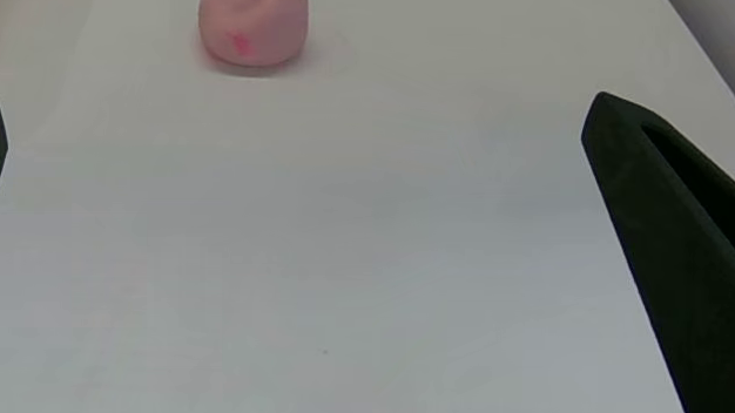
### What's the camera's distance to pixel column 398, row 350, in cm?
Maybe 29.5 cm.

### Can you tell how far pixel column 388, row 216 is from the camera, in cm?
Depth: 34.6 cm.

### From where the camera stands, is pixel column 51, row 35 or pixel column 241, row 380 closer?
Pixel column 241, row 380, I think.

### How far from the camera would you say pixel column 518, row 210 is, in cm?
Around 36.0 cm.

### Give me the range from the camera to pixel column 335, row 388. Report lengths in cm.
27.9 cm, roughly.

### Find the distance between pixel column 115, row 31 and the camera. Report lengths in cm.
Roughly 42.2 cm.

